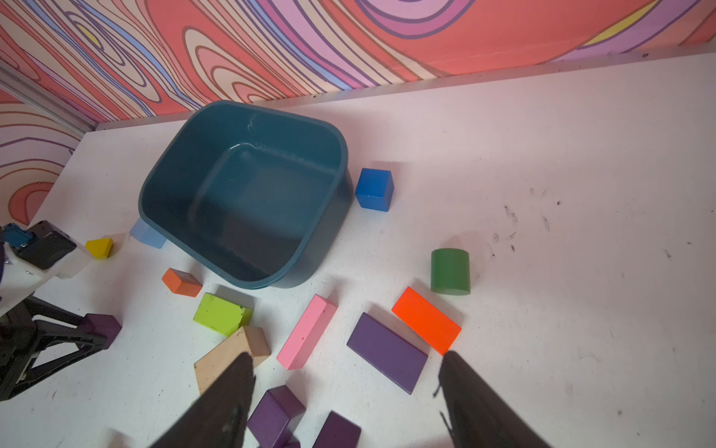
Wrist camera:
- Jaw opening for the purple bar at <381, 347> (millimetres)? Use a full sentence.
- The purple bar at <381, 347> is approximately 31 mm in width.
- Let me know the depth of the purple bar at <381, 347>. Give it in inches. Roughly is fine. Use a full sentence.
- The camera is separated from the purple bar at <381, 347> by 8 in.
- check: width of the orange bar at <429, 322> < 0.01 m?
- no
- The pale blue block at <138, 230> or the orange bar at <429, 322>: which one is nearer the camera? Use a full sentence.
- Between the pale blue block at <138, 230> and the orange bar at <429, 322>, the one more in the foreground is the orange bar.
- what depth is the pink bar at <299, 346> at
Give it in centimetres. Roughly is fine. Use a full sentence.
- The depth of the pink bar at <299, 346> is 22 cm.
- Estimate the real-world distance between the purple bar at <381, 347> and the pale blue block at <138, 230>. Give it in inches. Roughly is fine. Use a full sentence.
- The pale blue block at <138, 230> lies at a distance from the purple bar at <381, 347> of about 14 in.
